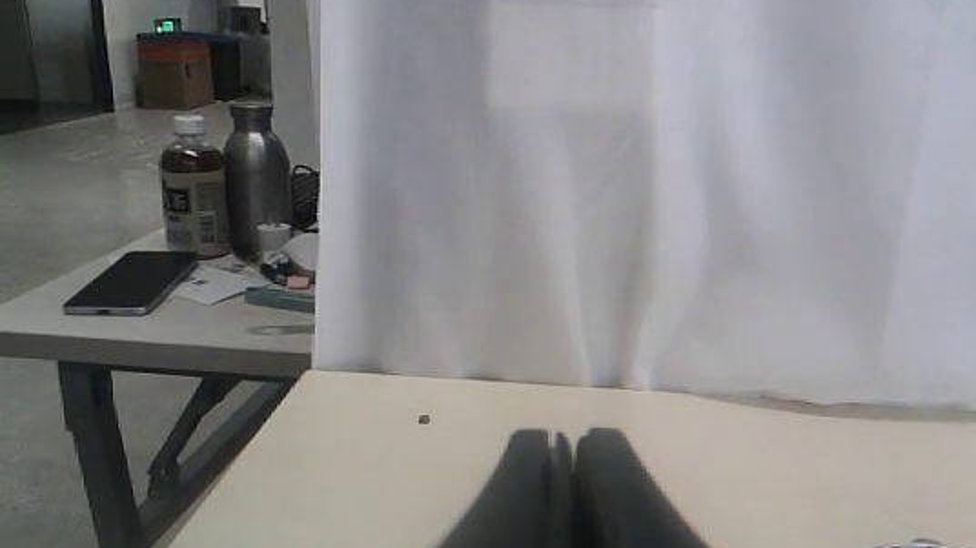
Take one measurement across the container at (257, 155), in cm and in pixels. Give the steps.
Physical span ≈ 6.7 cm
Edges: (226, 180), (287, 177)
Span in the image = √((287 - 226)² + (180 - 177)²) = 61 px
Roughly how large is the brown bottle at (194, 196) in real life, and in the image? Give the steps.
Physical span ≈ 16.1 cm
Edges: (186, 114), (200, 256)
Span in the image = √((200 - 186)² + (256 - 114)²) = 143 px
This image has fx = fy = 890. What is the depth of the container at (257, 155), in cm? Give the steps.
Distance = focal length · physical span / span in the image = 890 · 6.7 / 61 = 97.8 cm
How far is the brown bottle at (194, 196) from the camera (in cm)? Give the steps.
Distance = focal length · physical span / span in the image = 890 · 16.1 / 143 = 100.2 cm
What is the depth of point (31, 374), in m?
2.18
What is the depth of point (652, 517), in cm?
9.1
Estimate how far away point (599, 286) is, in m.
0.70
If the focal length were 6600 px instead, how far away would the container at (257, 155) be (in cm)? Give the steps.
Distance = focal length · physical span / span in the image = 6600 · 6.7 / 61 = 724.9 cm
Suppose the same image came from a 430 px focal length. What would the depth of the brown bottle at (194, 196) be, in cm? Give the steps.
Distance = focal length · physical span / span in the image = 430 · 16.1 / 143 = 48.4 cm
